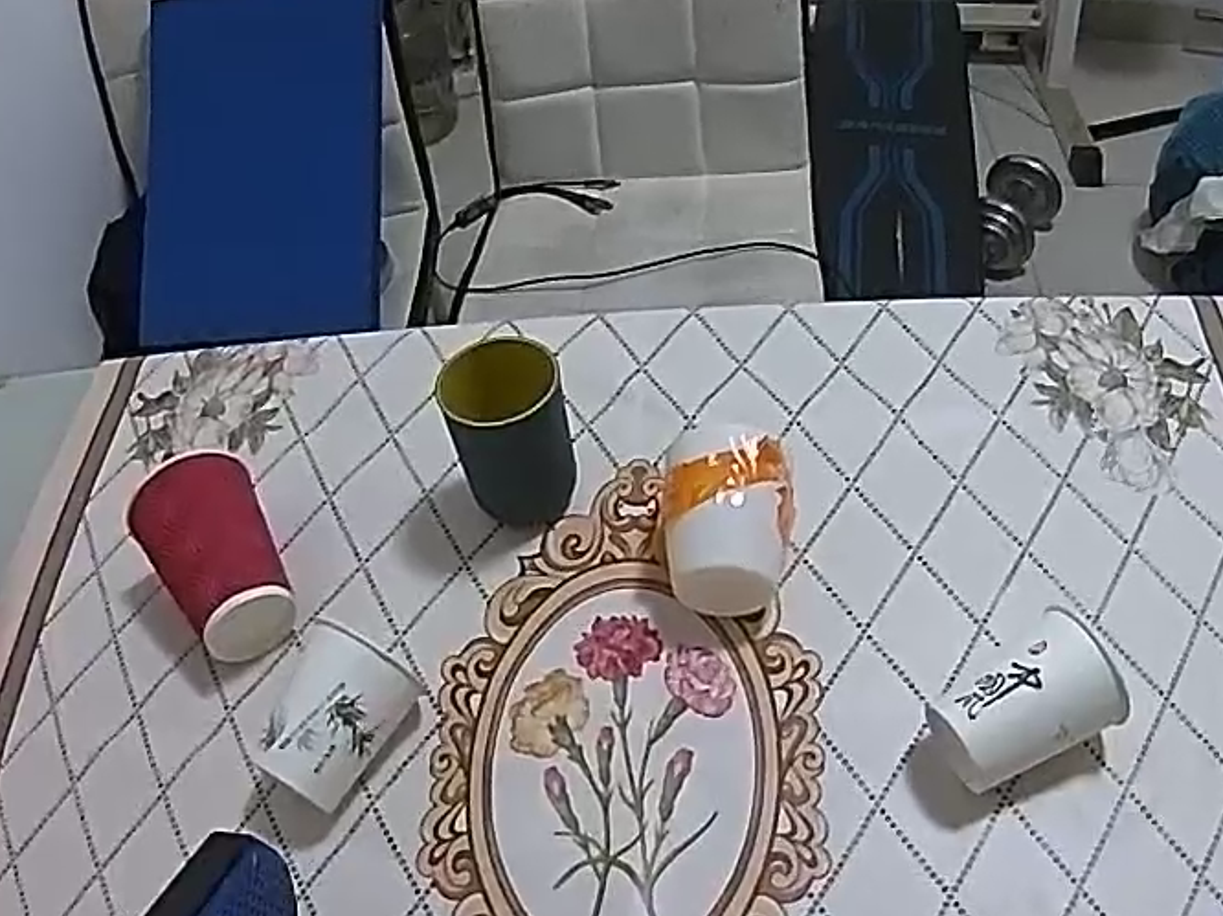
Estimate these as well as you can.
**Question:** A cursor meant for the red paper cup located at (210, 553) was placed on the dark green cup located at (504, 428) by mistake. Which direction, as seen in this photo, corrects it: left or right?
**Answer:** left

**Question:** Suppose the red paper cup located at (210, 553) is rotated so it points at the orange-and-white cup located at (728, 513). Does it then point left or right in the camera's view?
**Answer:** right

**Question:** If the arm was aimed at the orange-and-white cup located at (728, 513) but stopped at the white floral cup located at (340, 713), on which side of its target did it miss, left or right?
**Answer:** left

**Question:** If you stood in front of the camera looking at it, would the white floral cup located at (340, 713) be on your left?
**Answer:** no

